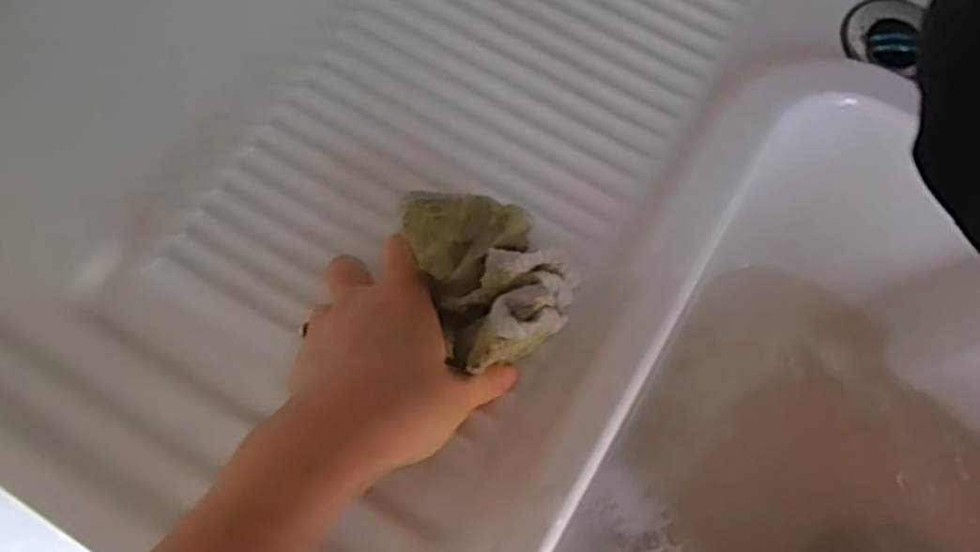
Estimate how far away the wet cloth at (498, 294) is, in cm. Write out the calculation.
Opposite edges: (415, 192), (480, 374)
Physical span ~ 8.8 cm
Span in the image = sqrt((480 - 415)**2 + (374 - 192)**2) = 193 px
Focal length ~ 730 px
Distance from the camera = focal length * physical span / span in the image = 730 * 8.8 / 193 = 33.3 cm
